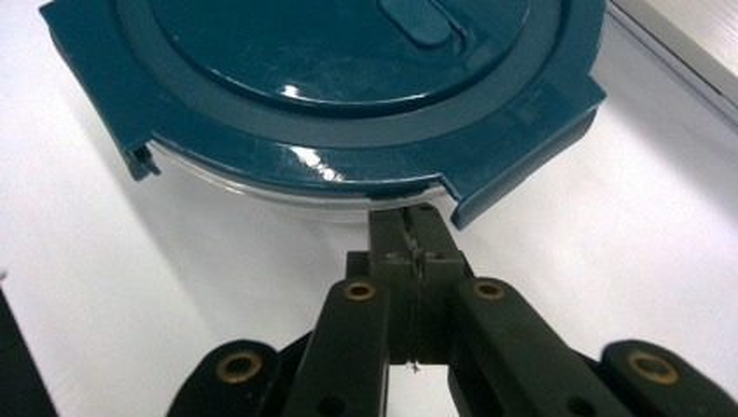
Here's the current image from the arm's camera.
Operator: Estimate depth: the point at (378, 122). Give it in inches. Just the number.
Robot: 3.6
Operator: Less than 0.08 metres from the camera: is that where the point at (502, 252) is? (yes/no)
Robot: No
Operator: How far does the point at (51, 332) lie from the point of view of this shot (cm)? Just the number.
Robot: 13.5
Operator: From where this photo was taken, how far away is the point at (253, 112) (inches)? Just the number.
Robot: 3.5
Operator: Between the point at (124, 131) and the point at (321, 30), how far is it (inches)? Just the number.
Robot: 2.1
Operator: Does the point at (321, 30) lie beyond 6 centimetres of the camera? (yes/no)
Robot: Yes
